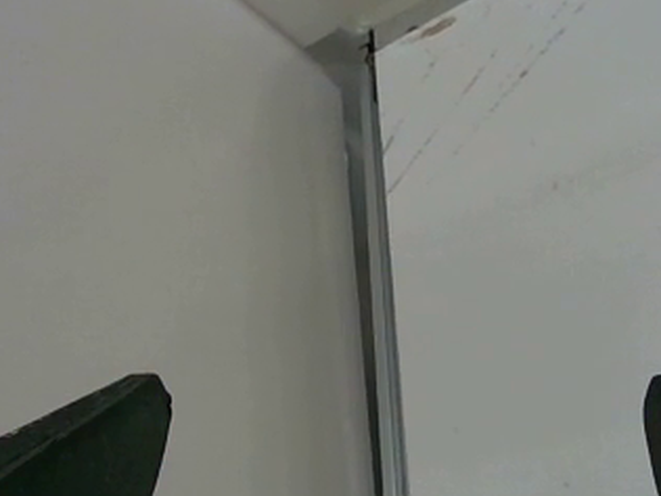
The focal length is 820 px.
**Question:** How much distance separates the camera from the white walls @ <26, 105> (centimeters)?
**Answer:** 45.5 centimeters

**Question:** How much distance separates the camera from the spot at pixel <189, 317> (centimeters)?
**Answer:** 49.1 centimeters

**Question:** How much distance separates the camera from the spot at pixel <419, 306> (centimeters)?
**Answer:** 52.6 centimeters

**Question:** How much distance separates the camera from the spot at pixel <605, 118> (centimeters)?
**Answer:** 48.2 centimeters

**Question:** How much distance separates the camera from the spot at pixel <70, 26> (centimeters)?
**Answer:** 50.2 centimeters

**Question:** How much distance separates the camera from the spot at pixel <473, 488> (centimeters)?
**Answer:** 45.3 centimeters

